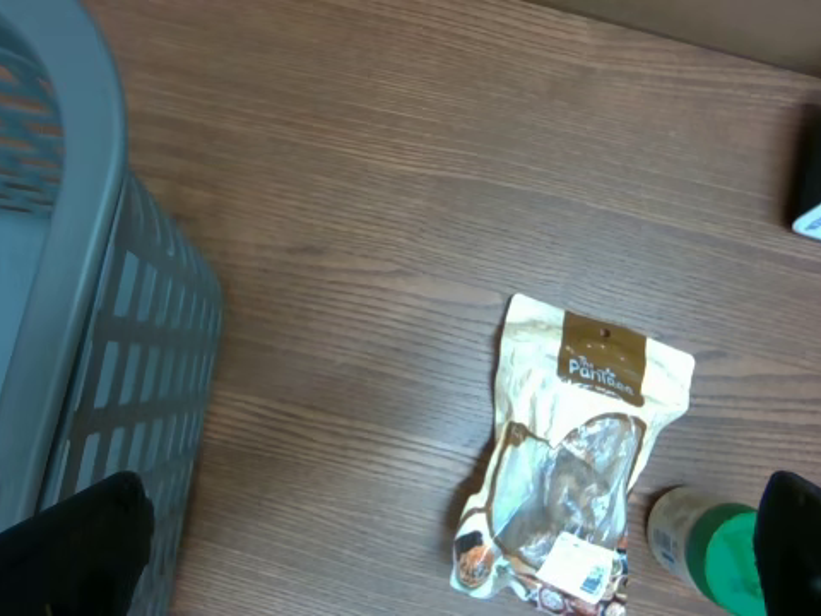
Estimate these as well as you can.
Operator: Along the approach direction, how far is the green-lidded jar at pixel (702, 527) past the fingertips?
Robot: 19 cm
Operator: My fingers vs the grey basket at pixel (48, 291): how far apart, left to right?
Robot: left 10 cm
Operator: End effector frame, image vertical: up or down toward the green-lidded jar at pixel (702, 527)?
Robot: down
Operator: What about the brown pouch at pixel (590, 382), within 20 cm of the jaw tips? Return a boolean.
Robot: false
